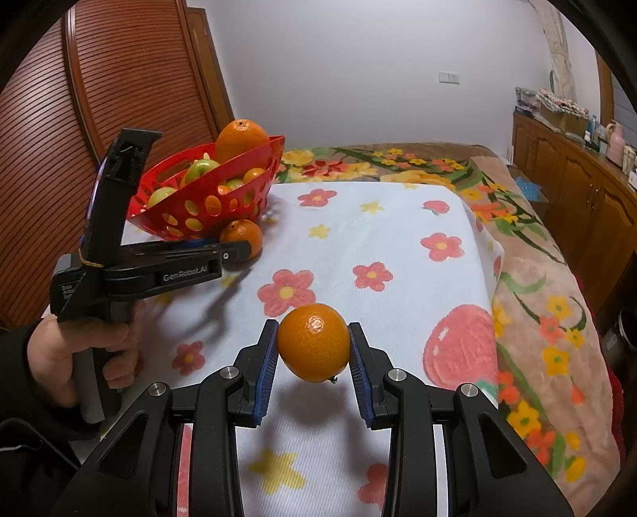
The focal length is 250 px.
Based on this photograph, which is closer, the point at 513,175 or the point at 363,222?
the point at 363,222

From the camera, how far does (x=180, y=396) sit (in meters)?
0.07

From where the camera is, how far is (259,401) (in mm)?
71

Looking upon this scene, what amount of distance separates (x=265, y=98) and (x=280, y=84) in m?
0.20

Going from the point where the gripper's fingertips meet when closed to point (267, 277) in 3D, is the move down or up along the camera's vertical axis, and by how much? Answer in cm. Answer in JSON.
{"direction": "up", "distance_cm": 2.3}

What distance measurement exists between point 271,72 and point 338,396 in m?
2.34

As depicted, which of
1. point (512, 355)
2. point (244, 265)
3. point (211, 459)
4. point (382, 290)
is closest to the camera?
point (211, 459)

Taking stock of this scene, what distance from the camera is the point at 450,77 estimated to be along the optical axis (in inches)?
49.90

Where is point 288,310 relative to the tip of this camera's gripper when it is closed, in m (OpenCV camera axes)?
(-0.020, 0.002, 0.071)

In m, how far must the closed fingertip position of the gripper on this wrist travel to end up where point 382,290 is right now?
0.09

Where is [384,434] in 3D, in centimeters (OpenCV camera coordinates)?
(4.3, 10.1, 11.4)

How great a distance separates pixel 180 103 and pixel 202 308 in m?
1.23

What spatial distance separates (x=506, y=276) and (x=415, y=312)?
496 millimetres

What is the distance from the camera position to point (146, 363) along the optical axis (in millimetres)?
177

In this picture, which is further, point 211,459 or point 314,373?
point 314,373

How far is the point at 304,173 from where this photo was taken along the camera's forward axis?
1.15 metres

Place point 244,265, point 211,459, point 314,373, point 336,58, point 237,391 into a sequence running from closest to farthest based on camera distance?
1. point 211,459
2. point 237,391
3. point 314,373
4. point 244,265
5. point 336,58

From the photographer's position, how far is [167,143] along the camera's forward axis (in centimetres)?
90.9

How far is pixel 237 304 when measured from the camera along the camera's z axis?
0.703 feet

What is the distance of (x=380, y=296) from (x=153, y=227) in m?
0.23

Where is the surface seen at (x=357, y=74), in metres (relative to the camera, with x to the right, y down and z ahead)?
(0.364, -1.516, 1.506)

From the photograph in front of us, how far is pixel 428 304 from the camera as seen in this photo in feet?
0.58

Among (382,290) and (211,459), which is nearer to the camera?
(211,459)

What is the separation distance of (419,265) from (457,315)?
0.06m

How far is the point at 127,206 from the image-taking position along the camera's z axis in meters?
0.12

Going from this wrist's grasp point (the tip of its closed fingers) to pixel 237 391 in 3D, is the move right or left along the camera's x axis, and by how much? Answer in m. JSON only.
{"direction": "left", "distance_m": 0.027}

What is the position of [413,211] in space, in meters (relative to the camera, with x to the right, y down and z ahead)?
(0.122, -0.062, 0.272)
